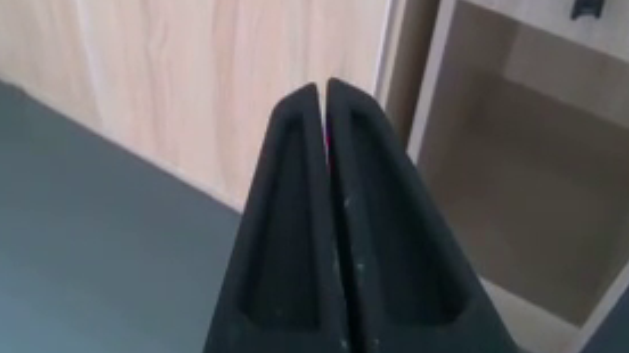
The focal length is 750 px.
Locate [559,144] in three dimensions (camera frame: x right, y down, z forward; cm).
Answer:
(38.2, -5.0, 121.2)

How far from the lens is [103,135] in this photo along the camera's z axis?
1.283 m

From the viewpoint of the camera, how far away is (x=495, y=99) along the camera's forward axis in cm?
124.9

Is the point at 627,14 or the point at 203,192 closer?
the point at 627,14

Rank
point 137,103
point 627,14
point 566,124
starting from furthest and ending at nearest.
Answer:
1. point 566,124
2. point 137,103
3. point 627,14

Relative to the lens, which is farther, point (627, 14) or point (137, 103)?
point (137, 103)

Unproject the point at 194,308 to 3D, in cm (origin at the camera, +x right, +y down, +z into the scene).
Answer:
(-17.9, 19.8, 111.4)

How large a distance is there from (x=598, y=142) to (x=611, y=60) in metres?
0.137

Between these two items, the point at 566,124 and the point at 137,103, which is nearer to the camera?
the point at 137,103

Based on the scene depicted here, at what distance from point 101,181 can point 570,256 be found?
735 mm

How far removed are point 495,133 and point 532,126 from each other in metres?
0.064

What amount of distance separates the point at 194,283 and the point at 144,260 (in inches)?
3.48

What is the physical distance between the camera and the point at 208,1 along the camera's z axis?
87.5cm

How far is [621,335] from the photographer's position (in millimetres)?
1181

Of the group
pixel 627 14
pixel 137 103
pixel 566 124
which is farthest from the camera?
pixel 566 124

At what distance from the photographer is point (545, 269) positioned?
1.087 metres

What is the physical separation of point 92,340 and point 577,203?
0.741 metres

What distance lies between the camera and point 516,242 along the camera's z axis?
110.9 centimetres

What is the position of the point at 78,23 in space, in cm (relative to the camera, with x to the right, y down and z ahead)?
(-33.3, -21.4, 102.6)

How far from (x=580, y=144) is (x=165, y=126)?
647 millimetres

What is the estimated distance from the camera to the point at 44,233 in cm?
116.0

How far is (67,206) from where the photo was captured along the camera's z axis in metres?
1.195

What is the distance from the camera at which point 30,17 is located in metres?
1.072
